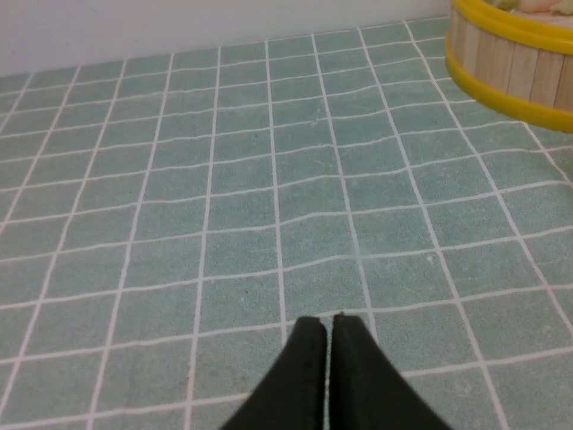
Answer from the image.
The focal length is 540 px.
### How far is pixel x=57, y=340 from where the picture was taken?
Roughly 30.2 centimetres.

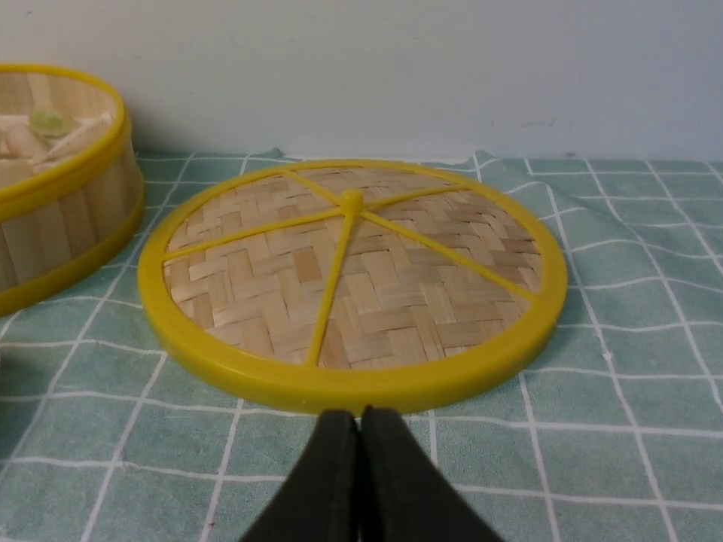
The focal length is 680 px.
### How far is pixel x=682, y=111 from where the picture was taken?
Roughly 54.1 centimetres.

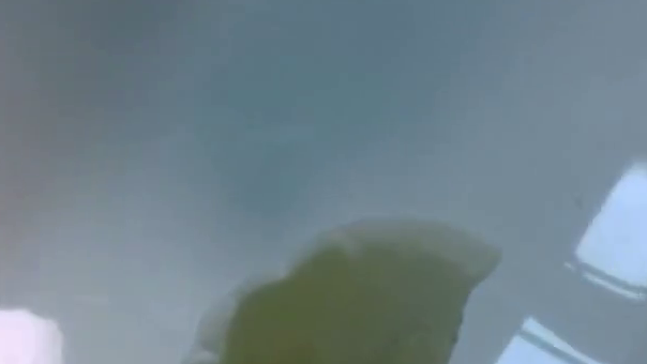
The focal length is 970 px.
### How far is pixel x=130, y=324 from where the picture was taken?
Roughly 15.8 centimetres.

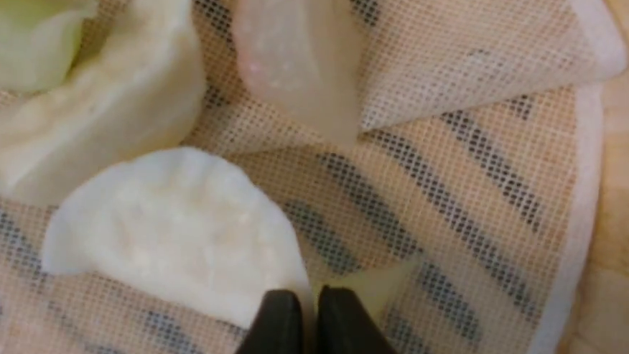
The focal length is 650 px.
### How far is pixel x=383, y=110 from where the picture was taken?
Roughly 13.3 centimetres.

